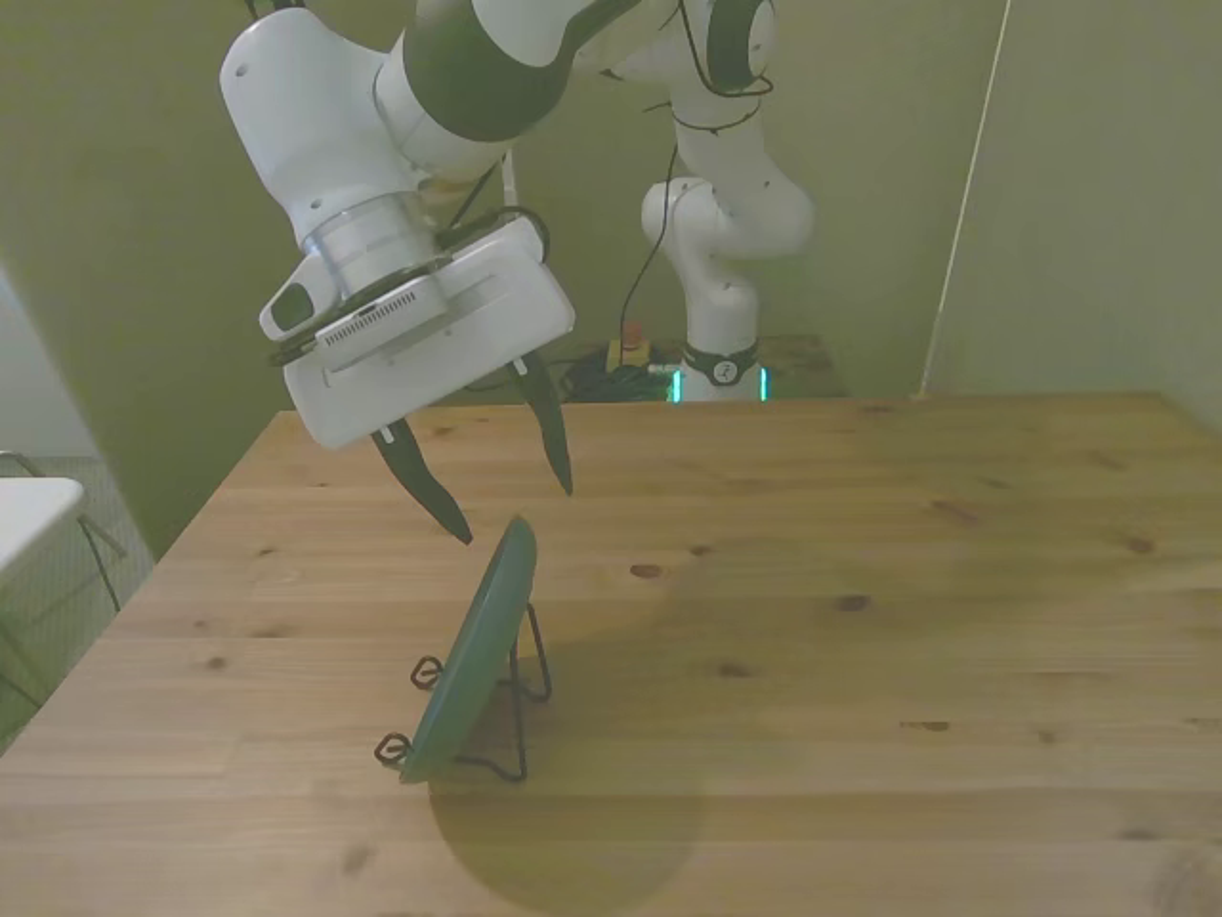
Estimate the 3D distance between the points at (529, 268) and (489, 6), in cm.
14.8
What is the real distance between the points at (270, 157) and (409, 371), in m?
0.152
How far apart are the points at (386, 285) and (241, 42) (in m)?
0.161
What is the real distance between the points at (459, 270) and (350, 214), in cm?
7.2
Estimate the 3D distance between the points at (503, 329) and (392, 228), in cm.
9.1
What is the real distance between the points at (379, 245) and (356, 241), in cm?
1.4
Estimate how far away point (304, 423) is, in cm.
51.2
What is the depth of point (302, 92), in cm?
44.8
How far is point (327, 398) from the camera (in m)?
0.509
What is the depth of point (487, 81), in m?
0.442
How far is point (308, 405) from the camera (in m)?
0.510
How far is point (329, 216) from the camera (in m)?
0.463
